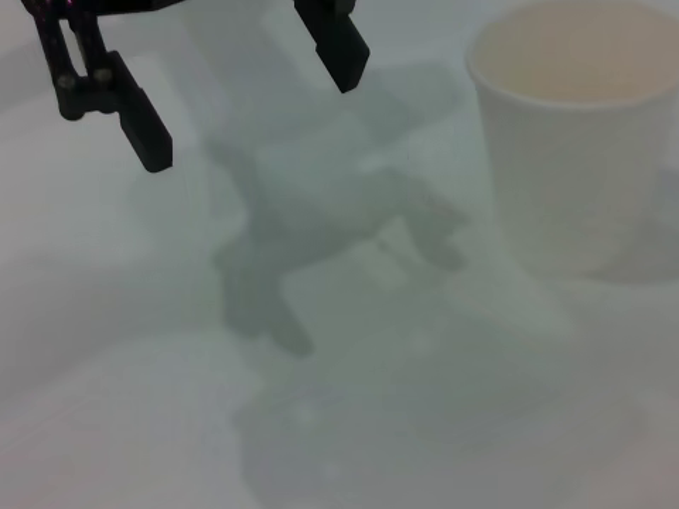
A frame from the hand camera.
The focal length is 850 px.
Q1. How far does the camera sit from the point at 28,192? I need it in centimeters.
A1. Roughly 41.3 centimeters from the viewpoint.

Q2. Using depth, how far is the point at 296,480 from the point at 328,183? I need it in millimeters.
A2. It's about 155 millimeters.

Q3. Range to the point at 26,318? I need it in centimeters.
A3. Its depth is about 35.1 centimeters.

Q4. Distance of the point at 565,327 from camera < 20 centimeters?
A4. No.

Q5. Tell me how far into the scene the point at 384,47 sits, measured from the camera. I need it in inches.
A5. The depth is 18.6 inches.

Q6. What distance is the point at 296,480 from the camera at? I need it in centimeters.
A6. Roughly 28.0 centimeters from the viewpoint.

